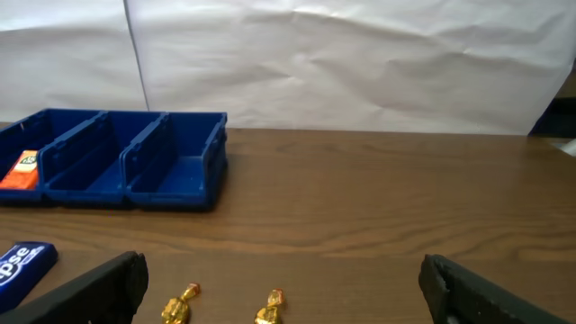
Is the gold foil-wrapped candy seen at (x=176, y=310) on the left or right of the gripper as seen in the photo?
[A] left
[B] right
[A] left
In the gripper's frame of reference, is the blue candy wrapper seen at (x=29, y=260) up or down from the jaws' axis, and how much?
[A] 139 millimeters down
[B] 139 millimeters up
[A] 139 millimeters down
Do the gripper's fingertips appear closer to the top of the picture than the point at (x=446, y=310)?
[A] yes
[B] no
[A] yes
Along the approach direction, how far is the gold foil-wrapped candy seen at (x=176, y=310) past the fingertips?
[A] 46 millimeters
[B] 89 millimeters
[B] 89 millimeters
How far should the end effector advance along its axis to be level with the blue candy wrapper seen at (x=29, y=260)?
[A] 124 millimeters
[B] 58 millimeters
[A] 124 millimeters
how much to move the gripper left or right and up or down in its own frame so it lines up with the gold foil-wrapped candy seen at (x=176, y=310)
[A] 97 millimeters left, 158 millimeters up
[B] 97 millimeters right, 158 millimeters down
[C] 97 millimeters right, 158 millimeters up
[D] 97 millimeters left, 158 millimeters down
[D] 97 millimeters left, 158 millimeters down
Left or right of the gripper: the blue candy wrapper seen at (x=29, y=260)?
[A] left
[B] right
[A] left
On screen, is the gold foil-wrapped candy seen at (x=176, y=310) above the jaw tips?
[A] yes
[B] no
[B] no
